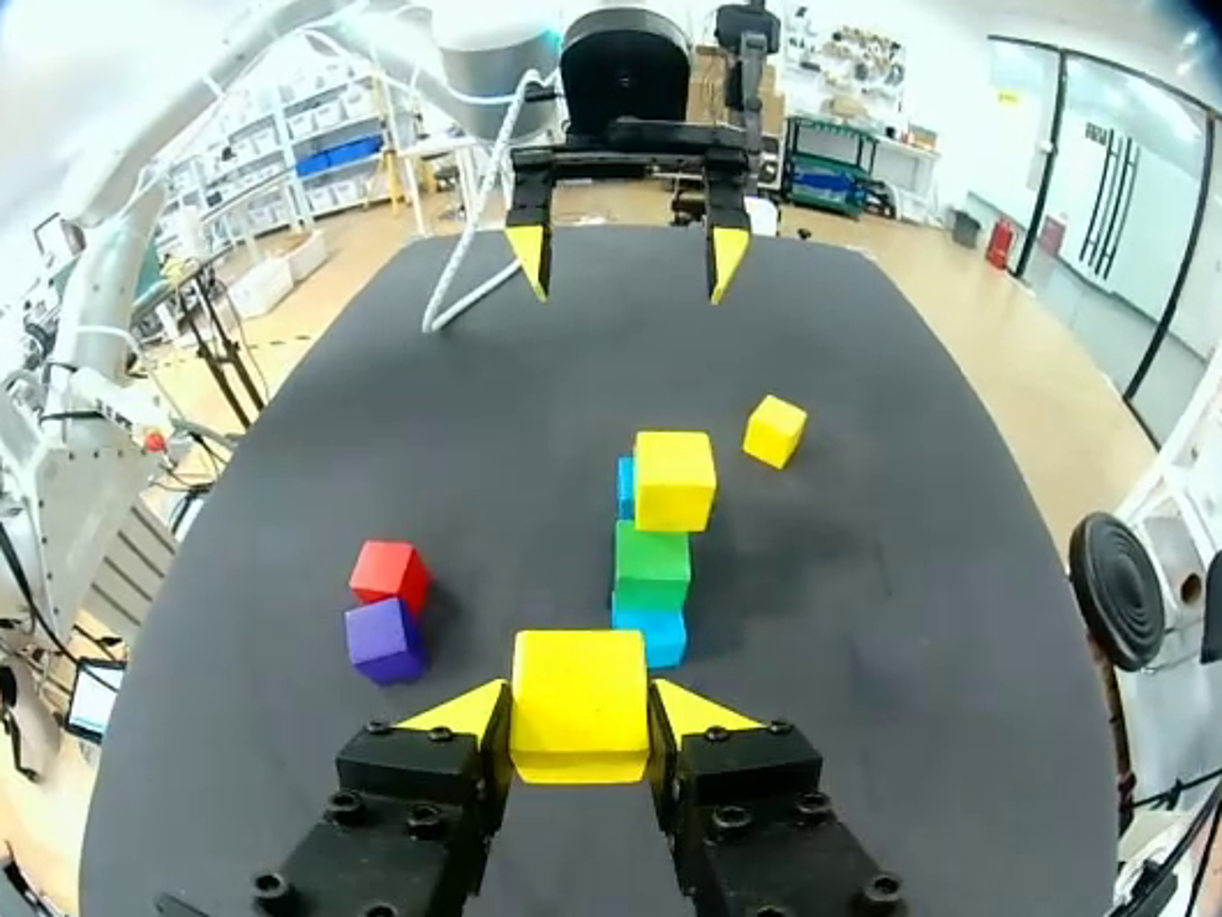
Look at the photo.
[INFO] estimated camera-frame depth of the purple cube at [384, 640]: 207 mm.
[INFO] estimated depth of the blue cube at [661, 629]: 210 mm.
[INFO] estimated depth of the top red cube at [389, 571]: 231 mm.
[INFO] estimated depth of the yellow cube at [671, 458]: 192 mm.
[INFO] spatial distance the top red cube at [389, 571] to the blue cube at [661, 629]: 137 mm.
